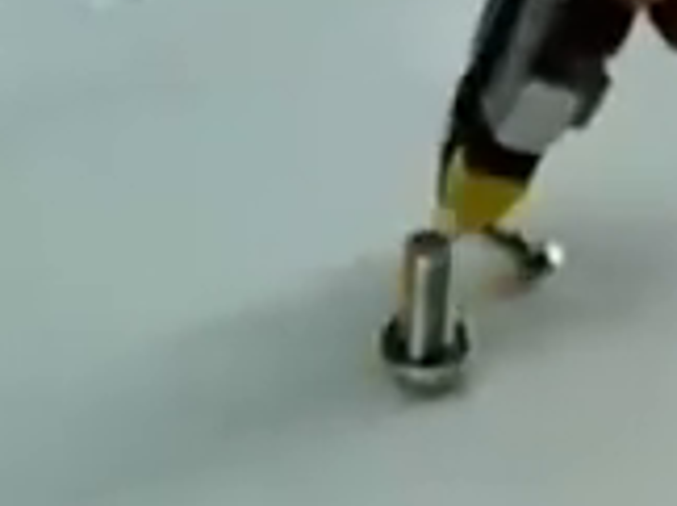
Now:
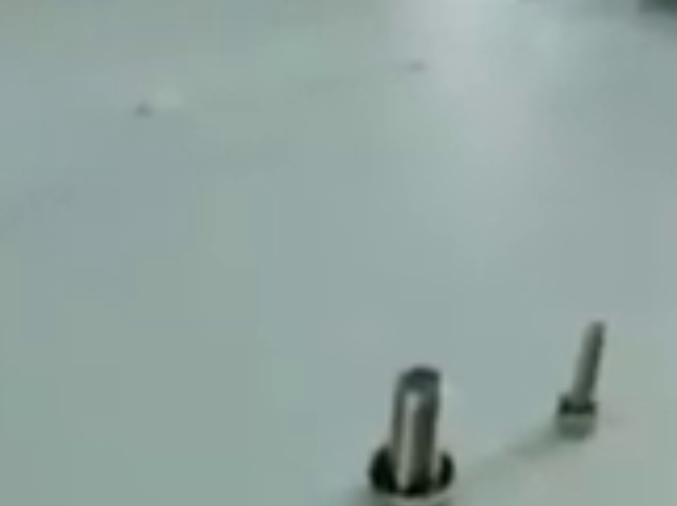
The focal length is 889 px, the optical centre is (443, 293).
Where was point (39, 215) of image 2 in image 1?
[34, 114]
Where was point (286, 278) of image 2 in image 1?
[287, 159]
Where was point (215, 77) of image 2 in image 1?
out of view
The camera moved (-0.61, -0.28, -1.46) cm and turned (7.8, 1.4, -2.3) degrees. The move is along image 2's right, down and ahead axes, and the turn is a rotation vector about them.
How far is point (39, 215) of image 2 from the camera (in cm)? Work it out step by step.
In image 1: (34, 114)
Lens distortion: too large to triangulate
Depth ≈ 51.6 cm
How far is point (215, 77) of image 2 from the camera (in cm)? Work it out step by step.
In image 1: out of view, so can't triangulate
Depth ≈ 69.8 cm
